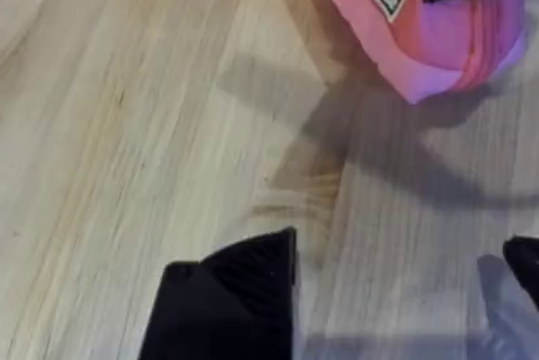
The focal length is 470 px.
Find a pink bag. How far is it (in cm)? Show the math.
Location: (440, 41)
Opposite edges: (359, 39), (522, 39)
Size in the image = 522 - 359 = 163 px
Real size ≈ 7.7 cm
Distance = focal length × real size / size in the image = 470 × 7.7 / 163 = 22.2 cm
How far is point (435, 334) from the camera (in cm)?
23.5
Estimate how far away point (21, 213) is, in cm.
27.7
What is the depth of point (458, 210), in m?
0.25
